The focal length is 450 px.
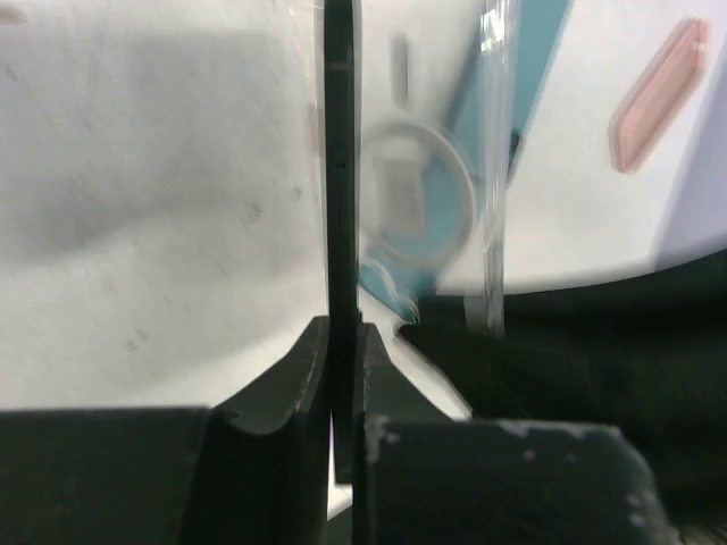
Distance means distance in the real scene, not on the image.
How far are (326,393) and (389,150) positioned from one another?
19.7 cm

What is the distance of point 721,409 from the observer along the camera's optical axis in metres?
0.120

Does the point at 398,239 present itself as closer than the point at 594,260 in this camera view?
Yes

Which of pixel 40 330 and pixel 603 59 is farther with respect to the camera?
pixel 603 59

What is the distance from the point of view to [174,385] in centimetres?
22.4

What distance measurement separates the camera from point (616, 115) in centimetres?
41.5

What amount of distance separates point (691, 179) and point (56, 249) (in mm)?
764

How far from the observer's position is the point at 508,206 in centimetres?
35.8

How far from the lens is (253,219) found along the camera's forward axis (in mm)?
218

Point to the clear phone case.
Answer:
[494, 170]

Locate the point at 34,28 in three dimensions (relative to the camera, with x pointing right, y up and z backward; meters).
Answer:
(-0.106, 0.080, -0.143)

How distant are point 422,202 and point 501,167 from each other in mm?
75

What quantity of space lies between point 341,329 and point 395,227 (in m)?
0.168

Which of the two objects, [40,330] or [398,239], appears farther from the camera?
[398,239]

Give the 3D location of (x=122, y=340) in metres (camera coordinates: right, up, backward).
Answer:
(-0.107, -0.028, -0.198)

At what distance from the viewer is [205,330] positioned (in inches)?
8.82

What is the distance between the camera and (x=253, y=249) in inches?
8.83

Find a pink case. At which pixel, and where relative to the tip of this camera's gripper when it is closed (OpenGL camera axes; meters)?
(659, 95), offset (0.307, 0.201, -0.297)

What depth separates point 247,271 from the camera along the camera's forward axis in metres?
0.227
